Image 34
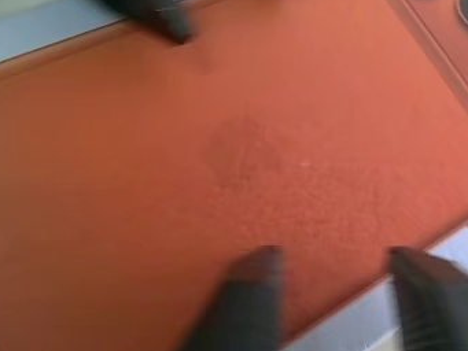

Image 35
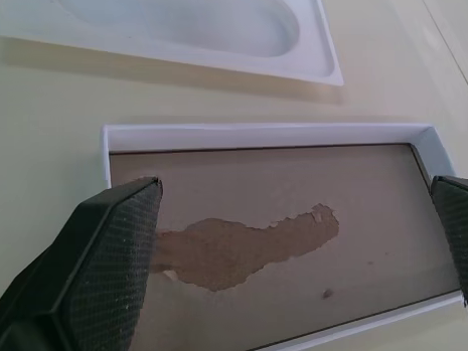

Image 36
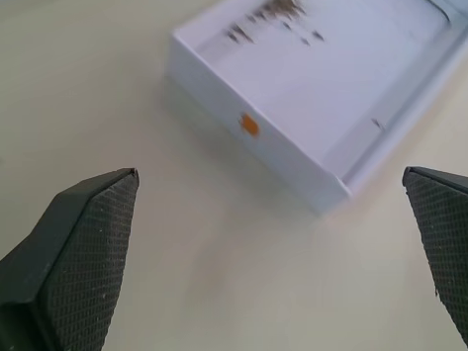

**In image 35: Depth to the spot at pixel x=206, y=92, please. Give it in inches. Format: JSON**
{"result_in": 8}

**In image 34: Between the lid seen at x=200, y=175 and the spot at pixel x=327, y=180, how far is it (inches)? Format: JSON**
{"result_in": 1}

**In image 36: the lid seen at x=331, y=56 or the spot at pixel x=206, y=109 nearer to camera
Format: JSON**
{"result": "spot at pixel x=206, y=109"}

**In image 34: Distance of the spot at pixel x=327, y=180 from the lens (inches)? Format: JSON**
{"result_in": 5}

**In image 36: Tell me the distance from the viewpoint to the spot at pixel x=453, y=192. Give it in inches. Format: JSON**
{"result_in": 3}

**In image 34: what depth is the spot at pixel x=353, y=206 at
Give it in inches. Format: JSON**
{"result_in": 5}

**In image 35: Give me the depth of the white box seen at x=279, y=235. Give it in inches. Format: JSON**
{"result_in": 7}

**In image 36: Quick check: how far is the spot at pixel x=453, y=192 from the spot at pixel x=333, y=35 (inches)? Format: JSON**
{"result_in": 7}

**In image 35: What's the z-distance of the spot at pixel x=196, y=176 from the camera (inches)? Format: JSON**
{"result_in": 7}

